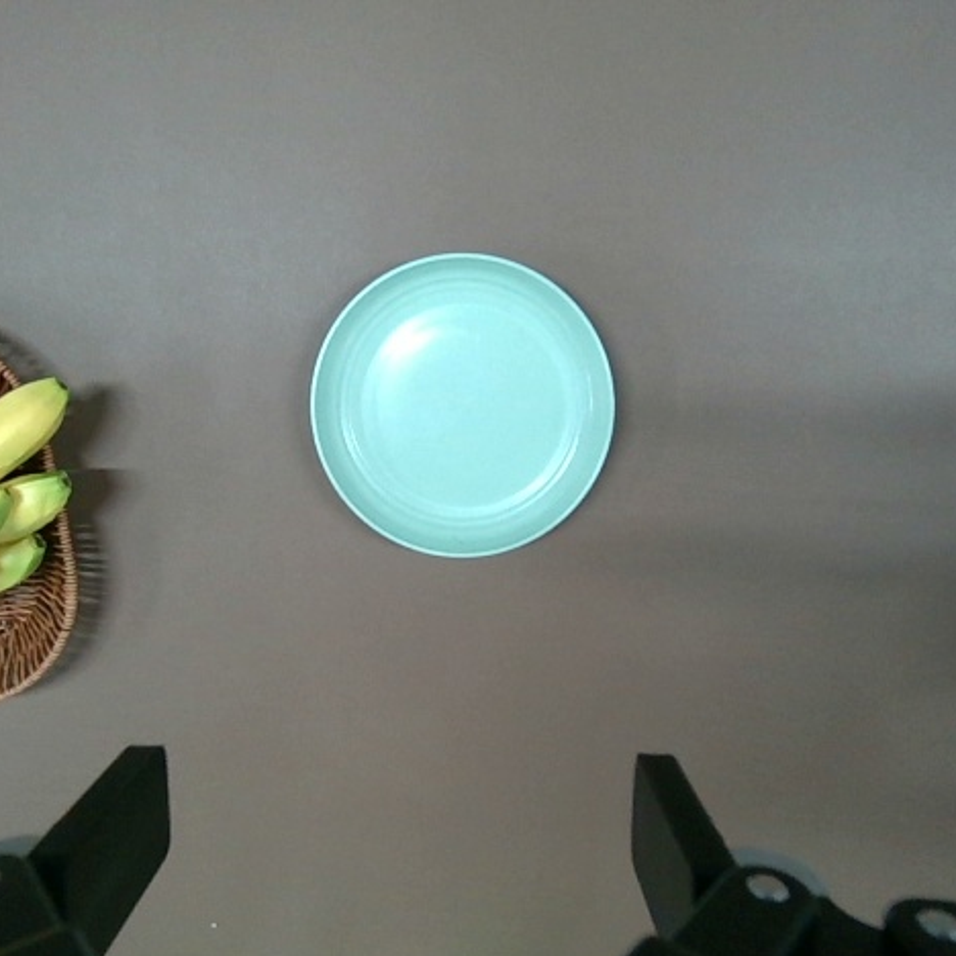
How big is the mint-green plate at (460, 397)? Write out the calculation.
Actual span ≈ 20.0 cm
Opposite edges: (462, 254), (462, 556)
Span in the image = 556 - 254 = 302 px
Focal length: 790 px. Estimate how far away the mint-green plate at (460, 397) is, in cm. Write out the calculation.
Depth = focal length · actual span / span in the image = 790 · 20.0 / 302 = 52.3 cm
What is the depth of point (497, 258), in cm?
50.1
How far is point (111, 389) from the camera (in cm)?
54.9
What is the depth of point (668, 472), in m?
0.55
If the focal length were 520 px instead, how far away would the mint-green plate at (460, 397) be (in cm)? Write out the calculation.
Depth = focal length · actual span / span in the image = 520 · 20.0 / 302 = 34.4 cm
